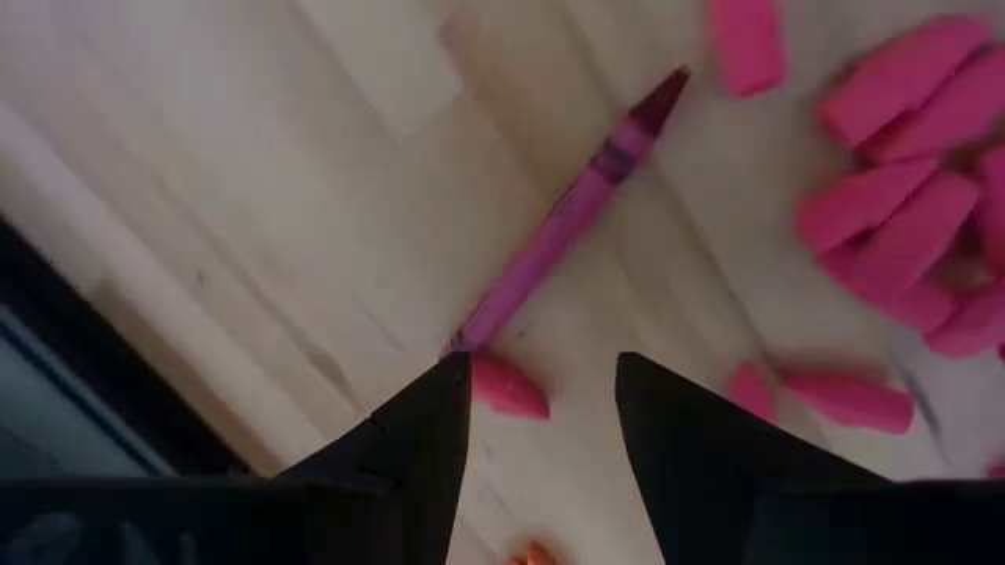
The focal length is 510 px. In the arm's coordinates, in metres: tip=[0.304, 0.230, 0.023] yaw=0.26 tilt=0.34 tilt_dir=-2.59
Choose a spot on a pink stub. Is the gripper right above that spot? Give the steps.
Pink stub: at (511, 390)
Spot straight below the gripper: (575, 324)
Error right in the picture ≈ -0.014 m
Error up in the picture ≈ -0.018 m
Picture right, in the arm's axes = (cos(yaw), sin(yaw)) = (cos(0.26), sin(0.26)) = (0.966, 0.257)
Picture up, in the arm's axes = (-sin(yaw), cos(yaw)) = (-0.257, 0.966)
Move = error right × picture right + error up × picture up = -0.014 × (0.966, 0.257) + (-0.018) × (-0.257, 0.966) = (-0.009, -0.021) m
New position = tip + move = (0.304, 0.230) + (-0.009, -0.021) = (0.295, 0.209) m
Distance to move = √((-0.009)² + (-0.021)²) = 0.023 m
Lined up (within 0.02 m)? 0.023 ≥ 0.02, so no
